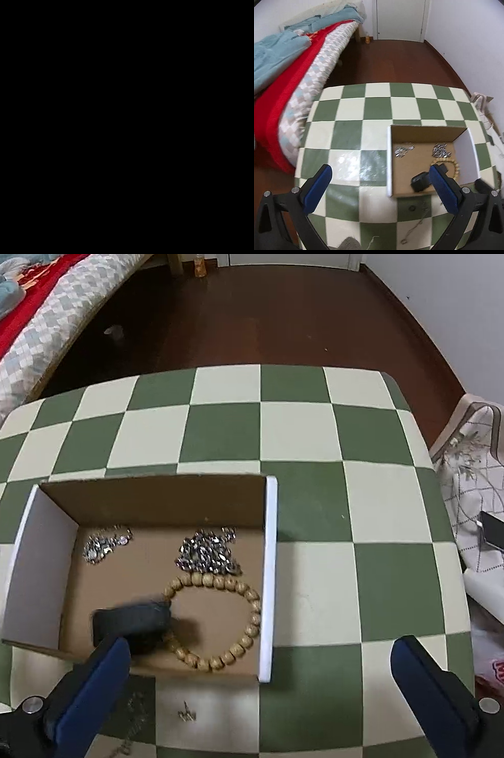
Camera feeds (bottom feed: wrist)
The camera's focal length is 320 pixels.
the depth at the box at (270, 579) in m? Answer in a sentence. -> The picture puts the box at (270, 579) at a depth of 0.157m.
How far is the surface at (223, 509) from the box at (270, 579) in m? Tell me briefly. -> Straight-line distance, the surface at (223, 509) to the box at (270, 579): 0.080m.
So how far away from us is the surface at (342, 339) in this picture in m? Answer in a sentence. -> The range from the camera to the surface at (342, 339) is 1.133m.
